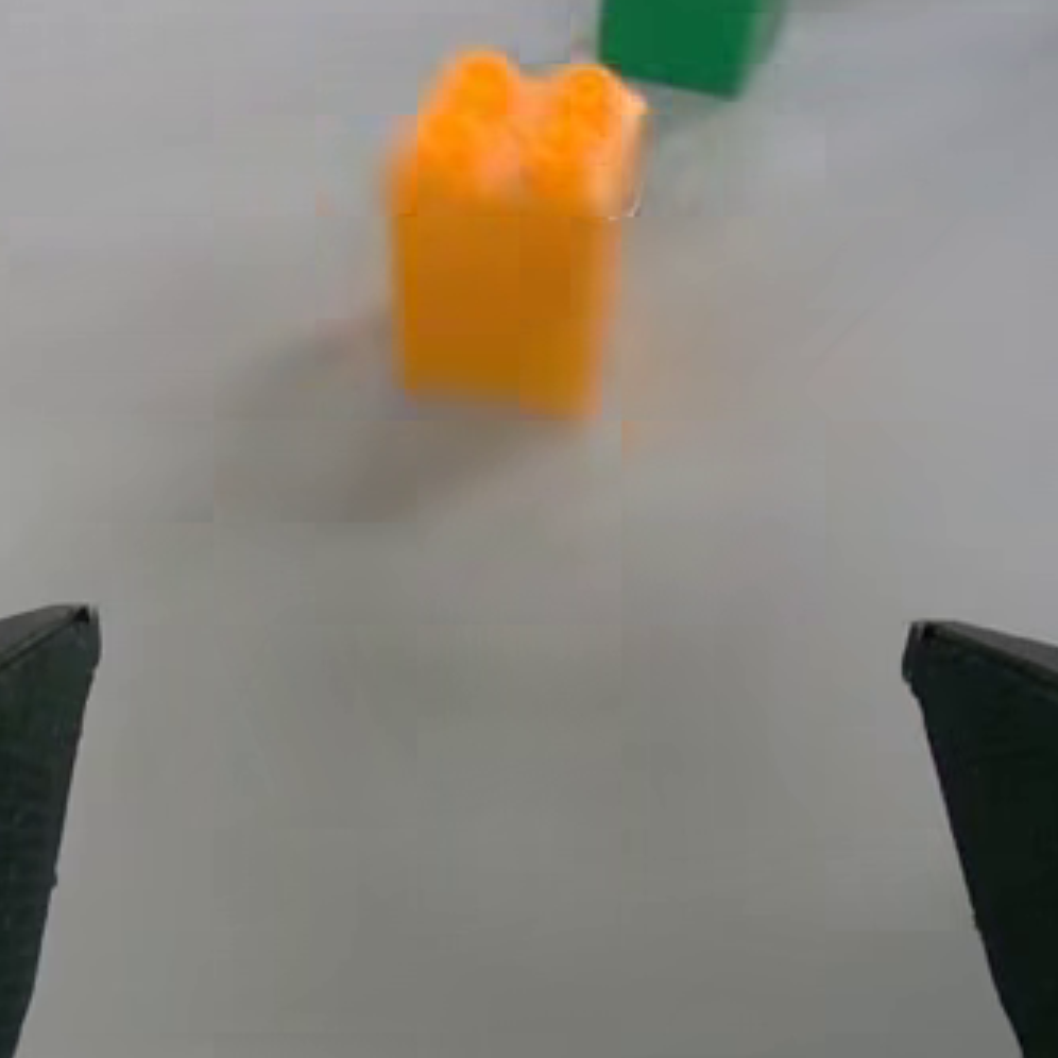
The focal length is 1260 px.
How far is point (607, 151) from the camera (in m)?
0.173
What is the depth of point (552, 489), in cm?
18.0
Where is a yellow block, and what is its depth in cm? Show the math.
Pixel: (514, 173)
Edge pixels: (478, 396), (527, 81)
Size in the image = √((527 - 478)² + (396 - 81)²) = 319 px
True size ≈ 4.7 cm
Depth = focal length · true size / size in the image = 1260 · 4.7 / 319 = 18.6 cm
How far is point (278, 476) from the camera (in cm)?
18.5
